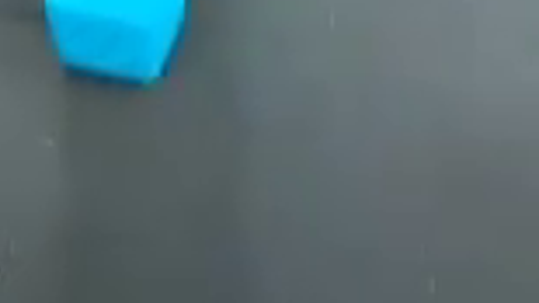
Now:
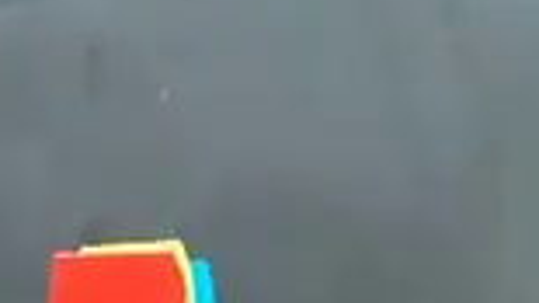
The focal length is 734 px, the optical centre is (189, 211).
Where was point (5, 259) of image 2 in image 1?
out of view
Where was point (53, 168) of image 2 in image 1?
out of view
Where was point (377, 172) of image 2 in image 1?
out of view
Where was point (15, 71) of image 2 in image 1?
out of view
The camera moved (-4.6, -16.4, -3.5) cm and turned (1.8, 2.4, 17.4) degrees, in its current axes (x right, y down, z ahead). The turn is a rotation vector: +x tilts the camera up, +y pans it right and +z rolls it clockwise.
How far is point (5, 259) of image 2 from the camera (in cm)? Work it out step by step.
Match in image 1: out of view, so can't triangulate
Depth by eye ≈ 31.3 cm
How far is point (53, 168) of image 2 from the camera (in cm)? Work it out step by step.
Match in image 1: out of view, so can't triangulate
Depth by eye ≈ 32.8 cm
